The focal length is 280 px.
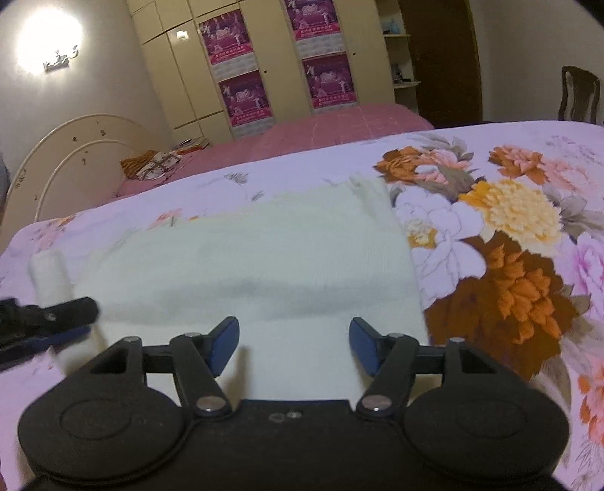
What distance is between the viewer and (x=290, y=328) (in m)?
0.180

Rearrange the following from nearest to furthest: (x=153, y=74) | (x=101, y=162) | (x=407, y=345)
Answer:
1. (x=407, y=345)
2. (x=101, y=162)
3. (x=153, y=74)

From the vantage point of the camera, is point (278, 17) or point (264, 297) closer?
point (264, 297)

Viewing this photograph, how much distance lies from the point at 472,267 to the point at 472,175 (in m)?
0.155

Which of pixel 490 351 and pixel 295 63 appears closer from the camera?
pixel 490 351

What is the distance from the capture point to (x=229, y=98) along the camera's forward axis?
2177 mm

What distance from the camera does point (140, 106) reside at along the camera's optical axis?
6.160ft

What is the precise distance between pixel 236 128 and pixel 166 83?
85.7 centimetres

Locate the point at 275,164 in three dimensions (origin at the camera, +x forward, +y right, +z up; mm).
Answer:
(426, -35, 147)

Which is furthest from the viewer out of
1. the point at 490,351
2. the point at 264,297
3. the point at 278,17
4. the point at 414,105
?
the point at 414,105

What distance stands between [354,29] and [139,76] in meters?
1.904

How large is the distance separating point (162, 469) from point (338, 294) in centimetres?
16.1

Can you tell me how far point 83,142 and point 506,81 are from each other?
3.693 metres

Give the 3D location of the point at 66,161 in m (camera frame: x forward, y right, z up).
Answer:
(1.154, -1.354, 0.563)

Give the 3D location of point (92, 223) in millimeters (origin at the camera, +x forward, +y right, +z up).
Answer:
(478, -436, 73)

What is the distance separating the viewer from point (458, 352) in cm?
7.8

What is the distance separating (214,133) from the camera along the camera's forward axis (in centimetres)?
239.8

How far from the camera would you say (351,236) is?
226 millimetres

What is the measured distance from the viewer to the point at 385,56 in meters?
1.882

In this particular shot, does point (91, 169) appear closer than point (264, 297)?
No

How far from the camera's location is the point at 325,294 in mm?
190

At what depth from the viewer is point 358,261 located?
20.0 centimetres

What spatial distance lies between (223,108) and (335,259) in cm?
254.3
